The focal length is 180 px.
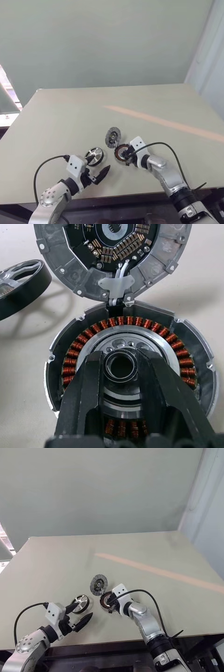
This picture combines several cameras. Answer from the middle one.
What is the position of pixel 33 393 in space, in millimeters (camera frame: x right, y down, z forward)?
(-58, 42, 130)

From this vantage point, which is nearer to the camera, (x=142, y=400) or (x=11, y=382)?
(x=142, y=400)

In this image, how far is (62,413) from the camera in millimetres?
60

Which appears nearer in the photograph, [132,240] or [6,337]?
[132,240]

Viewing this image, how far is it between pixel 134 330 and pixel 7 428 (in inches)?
4.19

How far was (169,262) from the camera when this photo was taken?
12.2 cm

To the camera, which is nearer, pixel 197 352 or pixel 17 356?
pixel 197 352

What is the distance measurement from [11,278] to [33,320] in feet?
0.148

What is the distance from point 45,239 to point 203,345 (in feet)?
0.356

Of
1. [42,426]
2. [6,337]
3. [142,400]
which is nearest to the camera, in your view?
[142,400]

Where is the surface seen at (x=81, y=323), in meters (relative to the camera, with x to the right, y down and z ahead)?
(-0.021, -0.008, 0.124)

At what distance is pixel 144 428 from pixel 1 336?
14.8 centimetres

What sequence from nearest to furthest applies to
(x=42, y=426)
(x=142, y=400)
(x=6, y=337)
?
1. (x=142, y=400)
2. (x=42, y=426)
3. (x=6, y=337)

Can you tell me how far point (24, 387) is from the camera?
13.3 centimetres

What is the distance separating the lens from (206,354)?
0.105 meters

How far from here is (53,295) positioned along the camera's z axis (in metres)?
0.193

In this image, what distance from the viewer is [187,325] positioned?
0.116 meters

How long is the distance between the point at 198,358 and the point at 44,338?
0.121 meters

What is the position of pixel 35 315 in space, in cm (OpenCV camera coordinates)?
(-7.6, -2.1, 17.7)

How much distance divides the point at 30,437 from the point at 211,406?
0.349 ft

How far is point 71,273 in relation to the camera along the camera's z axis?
114 millimetres

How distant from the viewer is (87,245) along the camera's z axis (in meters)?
0.111

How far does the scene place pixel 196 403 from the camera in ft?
0.214
